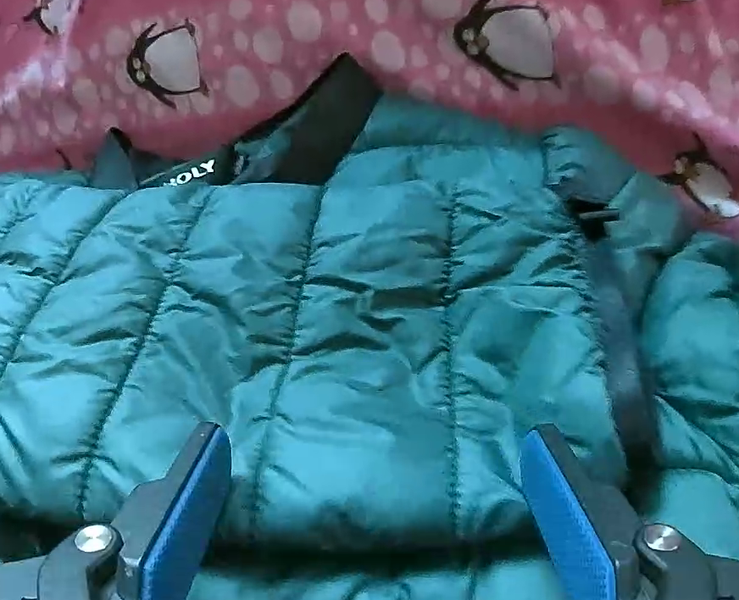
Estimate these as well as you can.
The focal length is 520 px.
Operator: Length of the straight line joining point (85, 50) and point (353, 314)?
A: 14.6 cm
B: 26.0 cm
Robot: B: 26.0 cm
Operator: I want to know how far point (315, 125) is from the camera.
A: 12.9 cm
B: 24.1 cm
C: 6.9 cm
Robot: B: 24.1 cm
Operator: I want to know how far point (144, 410) is from the camera.
A: 13.7 cm
B: 8.7 cm
Robot: A: 13.7 cm
Operator: What distance separates point (349, 252) from point (315, 125)?
A: 25.6 cm
B: 15.8 cm
C: 9.7 cm
D: 41.6 cm
Robot: C: 9.7 cm
